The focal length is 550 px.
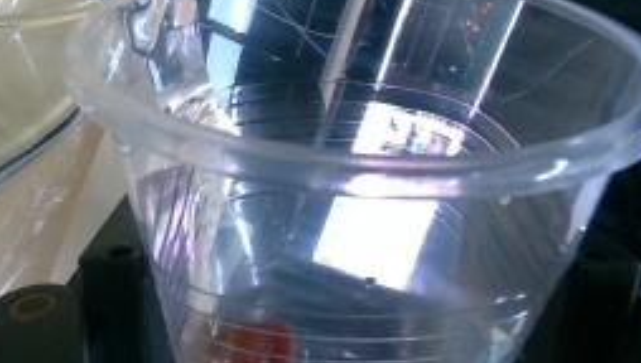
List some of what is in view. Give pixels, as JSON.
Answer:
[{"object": "clear ribbed plastic cup", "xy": [346, 223]}]

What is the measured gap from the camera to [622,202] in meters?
2.547

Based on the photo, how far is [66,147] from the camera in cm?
14.4

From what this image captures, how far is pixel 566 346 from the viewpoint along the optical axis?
7.8 centimetres

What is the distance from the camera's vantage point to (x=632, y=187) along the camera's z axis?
250.9 centimetres

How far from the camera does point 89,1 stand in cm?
13.9

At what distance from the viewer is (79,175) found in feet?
0.473
